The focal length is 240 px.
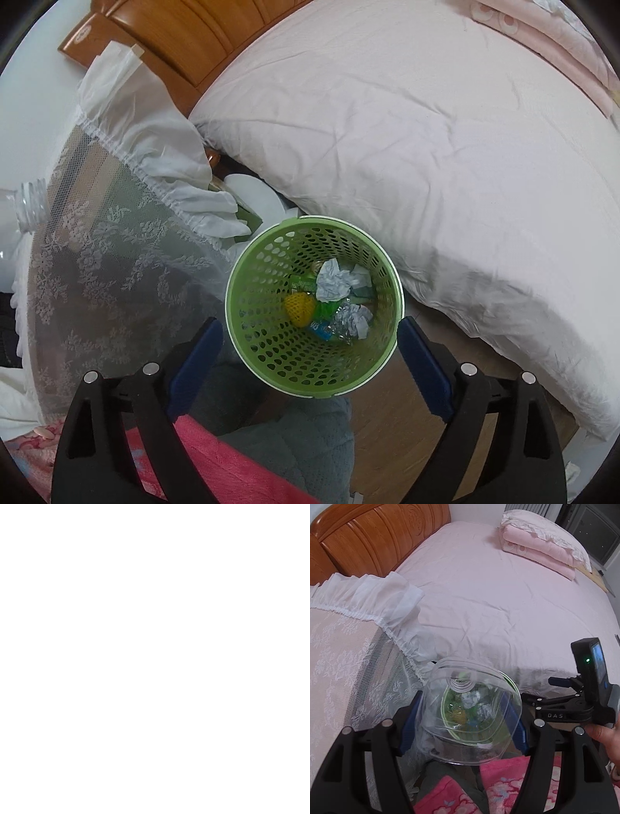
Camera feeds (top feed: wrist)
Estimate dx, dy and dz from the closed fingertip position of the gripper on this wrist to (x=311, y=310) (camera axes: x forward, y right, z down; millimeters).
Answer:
(400, 5, 88)

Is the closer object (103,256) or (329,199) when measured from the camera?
(103,256)

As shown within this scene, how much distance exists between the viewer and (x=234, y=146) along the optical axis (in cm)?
48.5

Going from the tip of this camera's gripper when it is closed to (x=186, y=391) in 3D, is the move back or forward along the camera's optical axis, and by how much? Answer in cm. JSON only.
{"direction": "back", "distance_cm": 6.1}

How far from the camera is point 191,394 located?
0.234ft

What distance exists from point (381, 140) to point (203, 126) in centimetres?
44.6

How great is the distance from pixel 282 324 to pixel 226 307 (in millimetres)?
172

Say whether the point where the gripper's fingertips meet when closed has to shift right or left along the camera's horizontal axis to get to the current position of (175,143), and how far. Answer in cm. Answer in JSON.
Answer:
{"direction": "left", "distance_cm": 15.0}

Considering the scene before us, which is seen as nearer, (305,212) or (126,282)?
(126,282)

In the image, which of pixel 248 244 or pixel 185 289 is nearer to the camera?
pixel 248 244

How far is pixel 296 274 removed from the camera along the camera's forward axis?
549mm

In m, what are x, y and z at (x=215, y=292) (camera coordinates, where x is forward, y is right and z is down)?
(0.481, -0.197, 0.079)

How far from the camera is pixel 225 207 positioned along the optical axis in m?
0.313

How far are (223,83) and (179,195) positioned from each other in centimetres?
47.9

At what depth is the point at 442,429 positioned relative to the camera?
622 mm

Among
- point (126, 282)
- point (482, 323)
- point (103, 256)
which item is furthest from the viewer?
point (482, 323)

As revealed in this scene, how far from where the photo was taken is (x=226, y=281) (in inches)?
16.93

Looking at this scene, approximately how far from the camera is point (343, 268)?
55.4 cm

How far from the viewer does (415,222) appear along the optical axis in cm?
33.2

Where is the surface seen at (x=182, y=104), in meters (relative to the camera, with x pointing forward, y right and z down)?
(0.523, -0.365, -0.438)

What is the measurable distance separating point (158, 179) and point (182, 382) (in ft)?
0.816

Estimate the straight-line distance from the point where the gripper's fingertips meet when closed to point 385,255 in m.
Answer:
0.203

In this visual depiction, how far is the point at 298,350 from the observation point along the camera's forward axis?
453 millimetres

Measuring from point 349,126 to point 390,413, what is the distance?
0.901 metres

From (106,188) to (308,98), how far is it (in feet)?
1.316

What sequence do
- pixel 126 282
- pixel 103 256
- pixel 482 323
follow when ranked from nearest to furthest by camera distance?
pixel 103 256 → pixel 126 282 → pixel 482 323

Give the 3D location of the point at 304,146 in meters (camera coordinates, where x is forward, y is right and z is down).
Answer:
(0.405, -0.008, -0.197)
